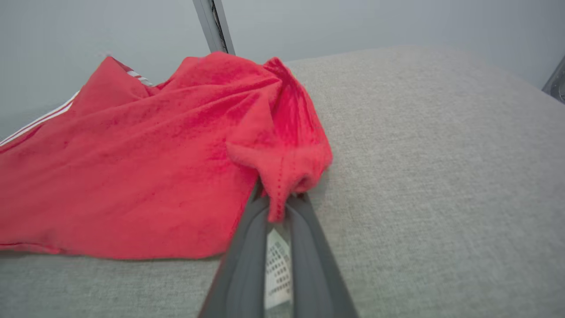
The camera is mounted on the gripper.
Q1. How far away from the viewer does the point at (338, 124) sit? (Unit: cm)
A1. It's roughly 19.1 centimetres from the lens.

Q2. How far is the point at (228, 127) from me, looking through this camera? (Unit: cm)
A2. About 17.7 centimetres from the camera.

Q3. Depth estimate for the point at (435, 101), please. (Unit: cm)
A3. Close to 20.3 centimetres.

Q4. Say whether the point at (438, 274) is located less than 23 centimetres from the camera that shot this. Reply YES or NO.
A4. YES

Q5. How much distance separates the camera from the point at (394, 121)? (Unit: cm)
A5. It's about 18.8 centimetres away.

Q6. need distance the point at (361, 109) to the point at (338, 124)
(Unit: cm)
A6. approx 3.2 centimetres

